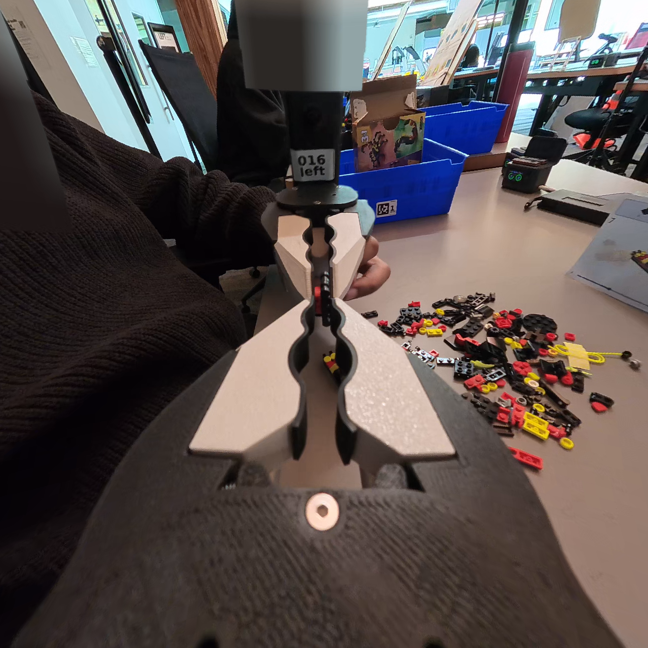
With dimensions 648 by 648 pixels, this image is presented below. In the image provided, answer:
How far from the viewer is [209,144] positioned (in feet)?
3.66

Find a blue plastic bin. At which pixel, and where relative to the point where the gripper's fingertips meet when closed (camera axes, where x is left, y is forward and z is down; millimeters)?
(403,182), offset (-146, 345, -245)

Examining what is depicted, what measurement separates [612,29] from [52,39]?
19.218 ft

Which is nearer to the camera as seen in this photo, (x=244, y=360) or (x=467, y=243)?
(x=244, y=360)

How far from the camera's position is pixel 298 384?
0.269 feet

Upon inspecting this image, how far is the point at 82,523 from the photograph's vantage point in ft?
0.53

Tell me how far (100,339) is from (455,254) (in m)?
0.46

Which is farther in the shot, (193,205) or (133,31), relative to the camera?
(133,31)

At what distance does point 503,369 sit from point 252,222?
0.35 meters

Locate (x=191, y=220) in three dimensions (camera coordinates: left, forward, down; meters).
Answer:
(0.188, 0.387, -0.147)

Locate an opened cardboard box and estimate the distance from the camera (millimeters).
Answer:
[385,136], 549 millimeters

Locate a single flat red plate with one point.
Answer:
[525, 457]

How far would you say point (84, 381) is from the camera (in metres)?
0.17

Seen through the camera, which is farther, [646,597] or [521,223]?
[521,223]

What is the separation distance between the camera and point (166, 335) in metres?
0.21

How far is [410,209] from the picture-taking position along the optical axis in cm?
54.2

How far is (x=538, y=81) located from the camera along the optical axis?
87.66 inches

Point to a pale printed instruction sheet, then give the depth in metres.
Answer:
[617, 266], 0.318 metres

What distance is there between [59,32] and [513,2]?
5611 mm

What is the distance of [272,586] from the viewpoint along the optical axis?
4.1 cm

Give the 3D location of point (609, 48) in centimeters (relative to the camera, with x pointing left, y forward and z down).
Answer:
(-212.3, 202.6, -205.3)
